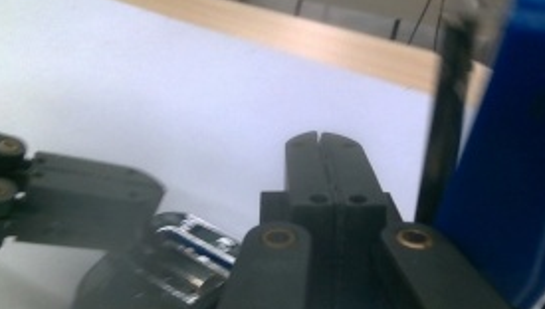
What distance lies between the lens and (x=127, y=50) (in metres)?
0.308

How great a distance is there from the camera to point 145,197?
0.138m

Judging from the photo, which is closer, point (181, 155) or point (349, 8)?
point (181, 155)

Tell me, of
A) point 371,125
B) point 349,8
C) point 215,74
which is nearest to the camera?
point 371,125

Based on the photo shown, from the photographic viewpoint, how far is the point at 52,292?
167 millimetres

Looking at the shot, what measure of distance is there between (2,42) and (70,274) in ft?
0.752

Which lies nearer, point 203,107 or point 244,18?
point 203,107

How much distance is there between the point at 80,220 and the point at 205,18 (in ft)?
0.991

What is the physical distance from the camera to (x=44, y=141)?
0.768 ft

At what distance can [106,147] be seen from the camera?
9.06 inches

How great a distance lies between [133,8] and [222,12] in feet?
0.279

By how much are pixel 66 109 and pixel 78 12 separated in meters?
0.142

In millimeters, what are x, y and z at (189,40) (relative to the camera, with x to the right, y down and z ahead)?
(-62, -85, 320)

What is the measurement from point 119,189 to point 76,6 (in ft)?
0.950

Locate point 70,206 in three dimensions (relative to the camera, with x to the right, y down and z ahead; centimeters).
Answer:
(-6.0, 1.6, 13.0)

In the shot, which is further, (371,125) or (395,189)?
(371,125)

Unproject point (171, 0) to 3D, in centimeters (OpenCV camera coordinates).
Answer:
(-10.1, -15.4, 42.8)

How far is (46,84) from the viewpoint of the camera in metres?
0.276

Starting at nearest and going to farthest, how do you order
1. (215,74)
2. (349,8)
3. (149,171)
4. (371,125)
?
(149,171) → (371,125) → (215,74) → (349,8)

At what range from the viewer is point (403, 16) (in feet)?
4.214

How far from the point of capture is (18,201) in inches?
4.94

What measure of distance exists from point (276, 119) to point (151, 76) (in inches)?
3.71

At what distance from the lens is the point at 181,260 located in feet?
0.463
